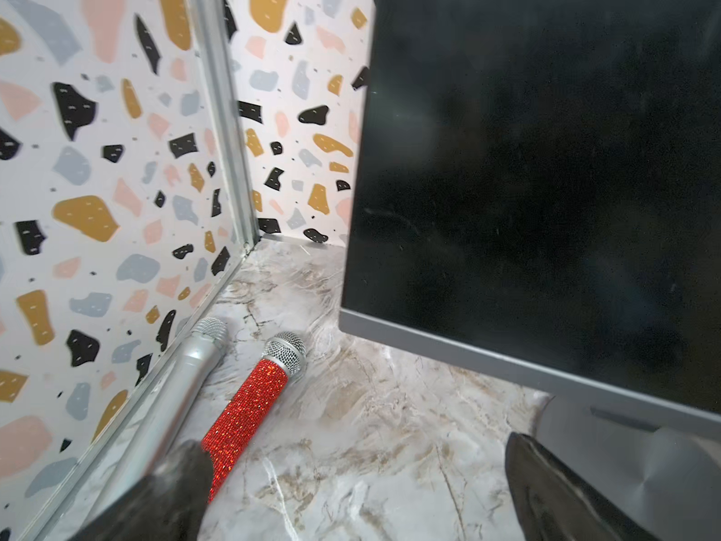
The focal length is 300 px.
Along the approach axis only, how far from the fingertips to the glittery microphone @ (x=226, y=440)? No need to be exact.
=> around 13 centimeters
so is the glittery microphone @ (x=226, y=440) left of the tool tip or what
=> yes
